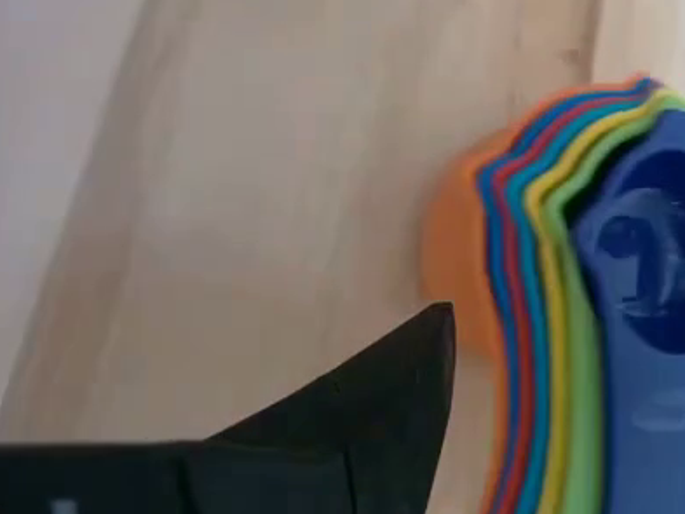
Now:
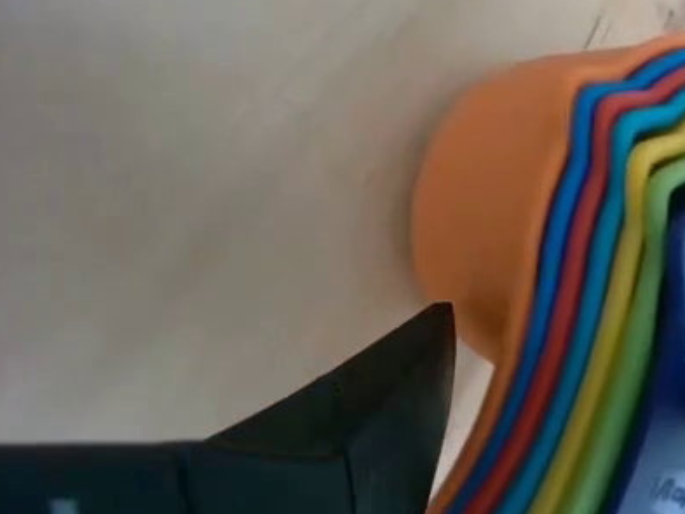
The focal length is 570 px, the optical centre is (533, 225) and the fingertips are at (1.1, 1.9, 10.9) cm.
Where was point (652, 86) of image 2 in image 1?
[530, 146]
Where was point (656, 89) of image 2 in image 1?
[532, 148]
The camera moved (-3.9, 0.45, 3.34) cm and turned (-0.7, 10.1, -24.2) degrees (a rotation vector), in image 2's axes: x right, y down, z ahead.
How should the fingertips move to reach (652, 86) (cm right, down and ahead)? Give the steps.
In image 1: (530, 146)
Lens distortion: small
Without the rotation = (530, 146) rotated by (0.7, -10.1, 24.2) degrees = (466, 123)
Parallax in x = 466 - 652 = -186 px
Pixels from centre = 466 - 533 = -67 px
Depth = (focal length * move right - pixels from centre * move ahead) / parallax = (570 * (-3.9) - (-67) * 3.34) / (-186) = (-2223 - (-223.78)) / (-186) = -1999.22 / (-186) = 10.7 cm
Right of the camera = (x - centre x) * depth / focal length = (652 - 533) * 10.7 / 570 = 2.2 cm
Down from the camera = (y - centre y) * depth / focal length = (86 - 225) * 10.7 / 570 = -2.6 cm
From the fingertips = (right, down, depth) - fingertips = (2.2, -2.6, 10.7) - (1.1, 1.9, 10.9) = (1.1, -4.5, -0.2) cm
If I closed now, would that point be between the fingertips? no
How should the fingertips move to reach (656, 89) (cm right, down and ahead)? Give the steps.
In image 1: (532, 148)
Lens distortion: small
Without the rotation = (532, 148) rotated by (0.7, -10.1, 24.2) degrees = (467, 126)
Parallax in x = 467 - 656 = -189 px
Pixels from centre = 467 - 533 = -66 px
Depth = (focal length * move right - pixels from centre * move ahead) / parallax = (570 * (-3.9) - (-66) * 3.34) / (-189) = (-2223 - (-220.44)) / (-189) = -2002.56 / (-189) = 10.6 cm
Right of the camera = (x - centre x) * depth / focal length = (656 - 533) * 10.6 / 570 = 2.3 cm
Down from the camera = (y - centre y) * depth / focal length = (89 - 225) * 10.6 / 570 = -2.5 cm
From the fingertips = (right, down, depth) - fingertips = (2.3, -2.5, 10.6) - (1.1, 1.9, 10.9) = (1.2, -4.4, -0.3) cm
If I closed now, would that point be between the fingertips? no
